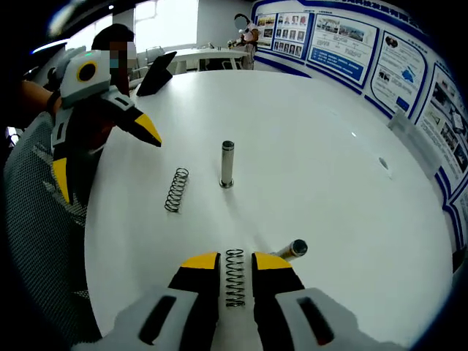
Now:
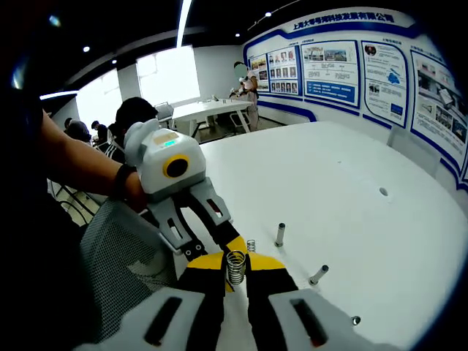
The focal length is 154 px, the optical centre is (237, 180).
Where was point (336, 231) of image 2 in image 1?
[323, 188]
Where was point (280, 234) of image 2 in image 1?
[226, 163]
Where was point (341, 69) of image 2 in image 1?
[353, 46]
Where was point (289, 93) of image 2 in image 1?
[291, 55]
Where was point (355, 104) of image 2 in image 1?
[360, 82]
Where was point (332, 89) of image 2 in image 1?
[338, 62]
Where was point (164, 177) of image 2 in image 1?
moved
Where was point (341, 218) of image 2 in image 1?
[332, 173]
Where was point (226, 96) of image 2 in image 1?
[223, 46]
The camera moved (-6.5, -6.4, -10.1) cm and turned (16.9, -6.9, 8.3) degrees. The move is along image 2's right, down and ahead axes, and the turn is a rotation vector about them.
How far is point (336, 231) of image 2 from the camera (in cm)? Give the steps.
In image 1: (323, 188)
Lens distortion: too large to triangulate
Depth by eye ≈ 26.7 cm
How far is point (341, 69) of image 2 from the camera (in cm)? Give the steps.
In image 1: (353, 46)
Lens distortion: too large to triangulate
Depth by eye ≈ 141.6 cm
